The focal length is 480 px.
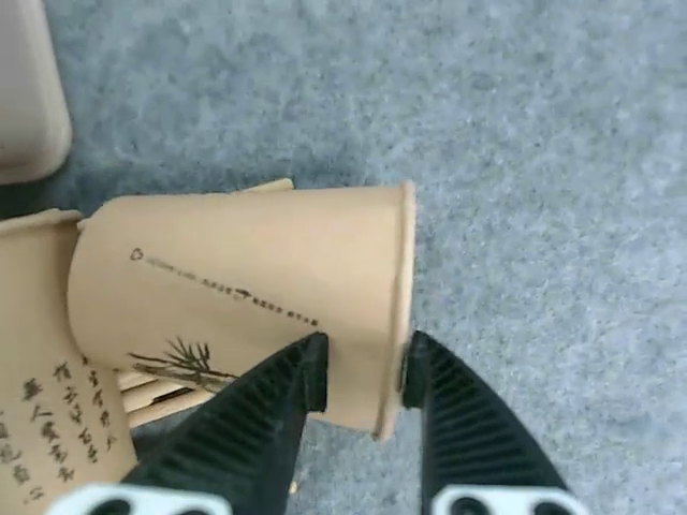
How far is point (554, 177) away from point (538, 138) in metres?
0.015

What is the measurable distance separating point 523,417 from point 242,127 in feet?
0.487

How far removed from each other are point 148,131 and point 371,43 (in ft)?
0.272

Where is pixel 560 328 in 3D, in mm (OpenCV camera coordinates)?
(75, 26, 178)

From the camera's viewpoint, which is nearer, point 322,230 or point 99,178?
point 322,230

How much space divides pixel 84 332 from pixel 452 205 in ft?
0.417

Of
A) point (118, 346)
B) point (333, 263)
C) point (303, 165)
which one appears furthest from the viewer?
point (303, 165)

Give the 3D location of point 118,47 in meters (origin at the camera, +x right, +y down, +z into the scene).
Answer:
(-0.081, -0.072, 0.166)

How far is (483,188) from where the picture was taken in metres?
0.171

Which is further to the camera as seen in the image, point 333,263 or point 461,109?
point 461,109

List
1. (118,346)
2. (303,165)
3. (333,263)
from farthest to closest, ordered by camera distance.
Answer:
1. (303,165)
2. (118,346)
3. (333,263)

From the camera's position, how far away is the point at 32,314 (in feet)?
0.453

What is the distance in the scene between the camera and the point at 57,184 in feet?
0.566

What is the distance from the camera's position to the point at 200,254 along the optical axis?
0.459 feet

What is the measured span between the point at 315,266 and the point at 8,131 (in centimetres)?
10.4

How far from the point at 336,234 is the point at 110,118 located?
10.0 centimetres

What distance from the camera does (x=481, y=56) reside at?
16.5 cm

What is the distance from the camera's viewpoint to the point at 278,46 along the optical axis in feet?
0.541

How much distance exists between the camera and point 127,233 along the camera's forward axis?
14.7cm

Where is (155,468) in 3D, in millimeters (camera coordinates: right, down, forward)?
(-33, 35, 81)

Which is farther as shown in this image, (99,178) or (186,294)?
(99,178)

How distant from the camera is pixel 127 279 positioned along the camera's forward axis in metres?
0.144

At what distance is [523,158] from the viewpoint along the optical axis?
16.9cm
